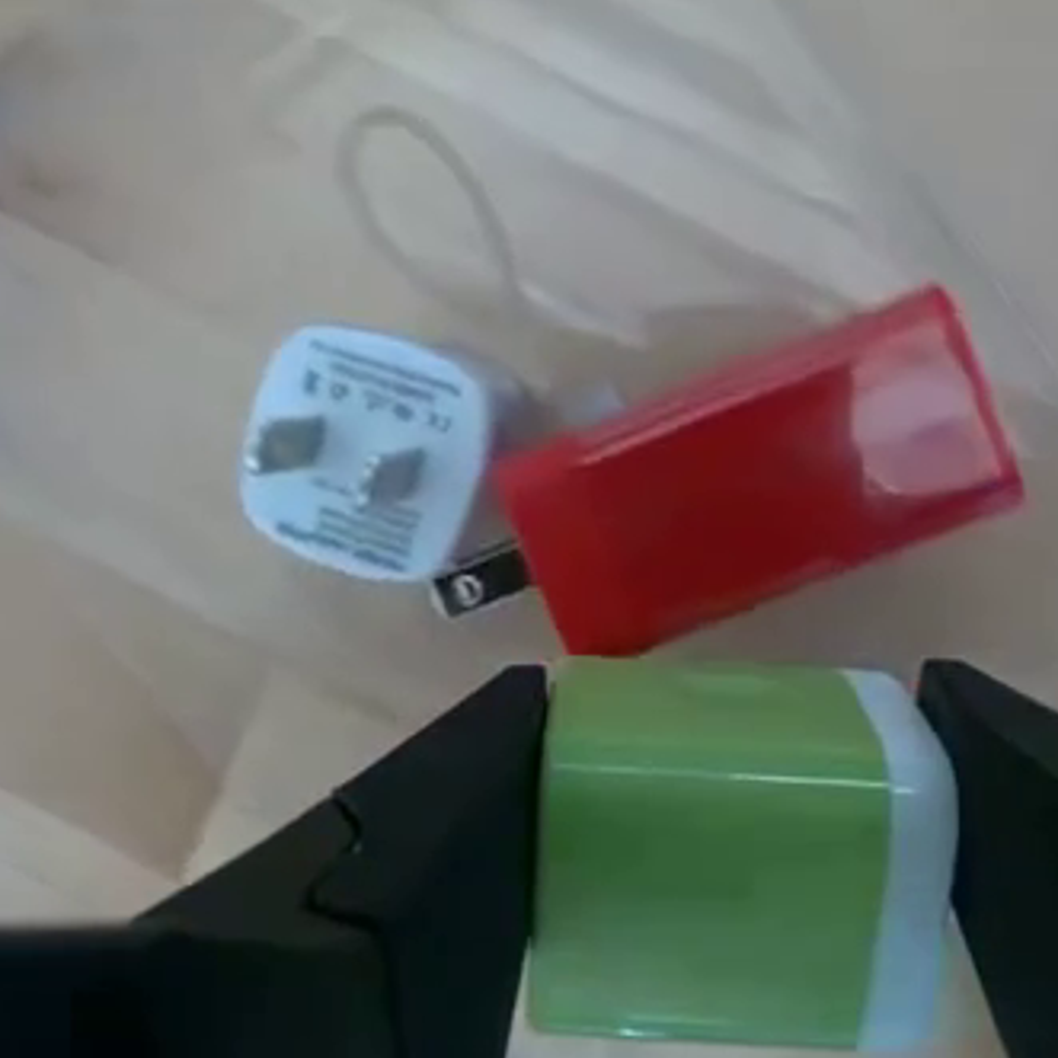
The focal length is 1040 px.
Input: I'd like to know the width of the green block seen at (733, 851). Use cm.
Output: around 3.7 cm
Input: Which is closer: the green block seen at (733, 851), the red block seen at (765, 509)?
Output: the green block
